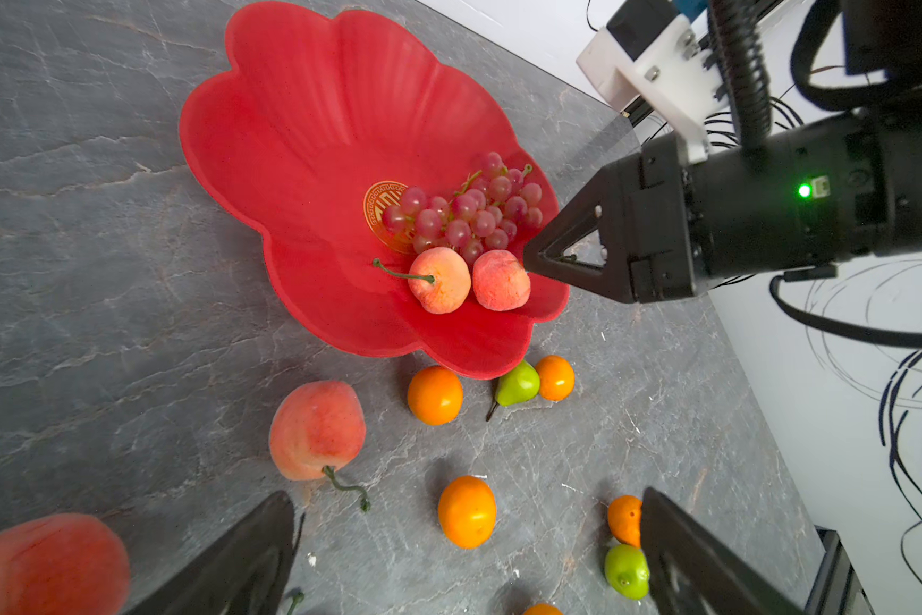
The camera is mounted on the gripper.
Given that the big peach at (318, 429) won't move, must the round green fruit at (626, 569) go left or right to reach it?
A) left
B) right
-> A)
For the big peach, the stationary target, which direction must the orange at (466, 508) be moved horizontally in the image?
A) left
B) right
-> A)
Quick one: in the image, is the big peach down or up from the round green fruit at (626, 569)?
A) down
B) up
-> B)
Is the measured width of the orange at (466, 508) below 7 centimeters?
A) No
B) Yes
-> B)
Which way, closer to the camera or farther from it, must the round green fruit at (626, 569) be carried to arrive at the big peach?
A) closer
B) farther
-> A)
